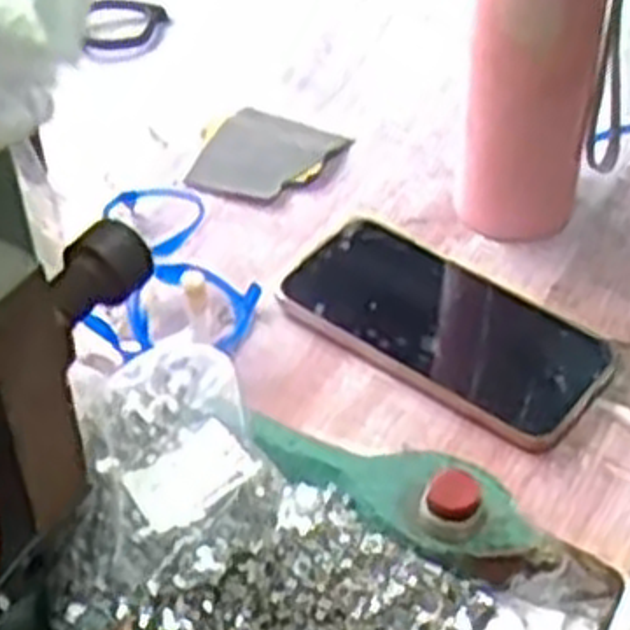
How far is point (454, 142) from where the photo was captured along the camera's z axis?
0.700 meters

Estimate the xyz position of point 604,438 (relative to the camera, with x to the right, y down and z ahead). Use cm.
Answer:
(13.3, 5.7, 54.5)

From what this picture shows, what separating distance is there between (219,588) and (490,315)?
0.253 meters

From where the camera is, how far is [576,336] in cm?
58.5

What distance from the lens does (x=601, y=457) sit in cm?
53.8

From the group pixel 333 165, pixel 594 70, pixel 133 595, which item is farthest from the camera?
pixel 333 165

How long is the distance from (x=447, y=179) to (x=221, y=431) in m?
0.308

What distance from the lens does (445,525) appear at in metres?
0.420

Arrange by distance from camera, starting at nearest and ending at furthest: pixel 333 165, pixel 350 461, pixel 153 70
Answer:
pixel 350 461
pixel 333 165
pixel 153 70

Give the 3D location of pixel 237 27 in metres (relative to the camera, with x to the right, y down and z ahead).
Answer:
(-0.082, -0.304, 1.292)

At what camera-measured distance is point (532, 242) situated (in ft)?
2.104

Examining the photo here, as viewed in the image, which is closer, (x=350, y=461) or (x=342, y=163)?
(x=350, y=461)

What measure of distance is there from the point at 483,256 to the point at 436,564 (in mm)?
253

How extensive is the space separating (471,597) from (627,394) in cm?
19.4

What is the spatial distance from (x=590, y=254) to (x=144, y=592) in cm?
34.2

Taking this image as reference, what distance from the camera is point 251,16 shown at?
1278mm

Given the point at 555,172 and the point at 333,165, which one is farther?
the point at 333,165

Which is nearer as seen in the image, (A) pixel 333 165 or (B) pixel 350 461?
(B) pixel 350 461

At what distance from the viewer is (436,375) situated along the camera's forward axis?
0.569m

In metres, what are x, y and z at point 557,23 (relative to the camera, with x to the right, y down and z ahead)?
(0.112, -0.135, 0.557)

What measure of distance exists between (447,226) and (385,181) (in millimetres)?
50

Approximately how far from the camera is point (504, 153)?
2.011ft

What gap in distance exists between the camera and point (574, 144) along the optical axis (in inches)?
24.30
